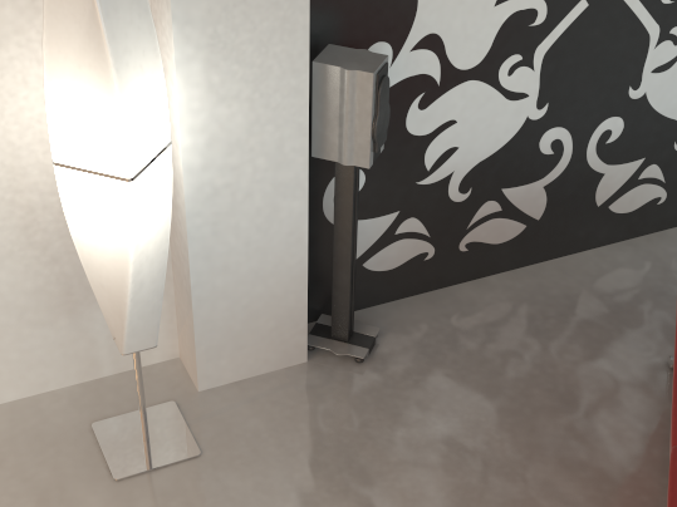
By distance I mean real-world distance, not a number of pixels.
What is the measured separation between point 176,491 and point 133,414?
1.24ft

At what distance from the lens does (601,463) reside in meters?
3.55

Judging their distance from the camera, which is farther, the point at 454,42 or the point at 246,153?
the point at 454,42

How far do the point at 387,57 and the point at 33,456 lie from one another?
166cm

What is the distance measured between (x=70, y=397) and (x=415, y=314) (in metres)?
1.27

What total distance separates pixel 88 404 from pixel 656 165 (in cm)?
240

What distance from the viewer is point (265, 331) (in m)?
3.79

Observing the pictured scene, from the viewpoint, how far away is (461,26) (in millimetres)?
3708

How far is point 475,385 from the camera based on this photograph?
3.85 metres

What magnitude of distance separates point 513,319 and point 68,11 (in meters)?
2.11

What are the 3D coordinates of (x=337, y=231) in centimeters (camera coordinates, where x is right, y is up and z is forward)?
(0, 7, 373)

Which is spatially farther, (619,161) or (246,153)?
(619,161)

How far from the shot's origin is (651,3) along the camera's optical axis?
400cm

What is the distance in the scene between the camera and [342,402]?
3.77 m

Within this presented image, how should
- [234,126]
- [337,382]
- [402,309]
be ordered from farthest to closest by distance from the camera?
[402,309], [337,382], [234,126]

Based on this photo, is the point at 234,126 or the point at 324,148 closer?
the point at 234,126

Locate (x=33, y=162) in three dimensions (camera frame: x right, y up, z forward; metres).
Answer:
(-0.88, 0.26, 3.33)

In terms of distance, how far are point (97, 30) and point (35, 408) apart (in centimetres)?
152

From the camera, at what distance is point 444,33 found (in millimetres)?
3690

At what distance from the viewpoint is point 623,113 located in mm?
4234

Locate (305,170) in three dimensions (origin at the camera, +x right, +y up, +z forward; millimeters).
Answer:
(-100, 259, 3499)

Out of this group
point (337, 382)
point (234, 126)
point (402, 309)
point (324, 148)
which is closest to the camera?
point (234, 126)

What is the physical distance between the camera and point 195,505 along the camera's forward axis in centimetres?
338
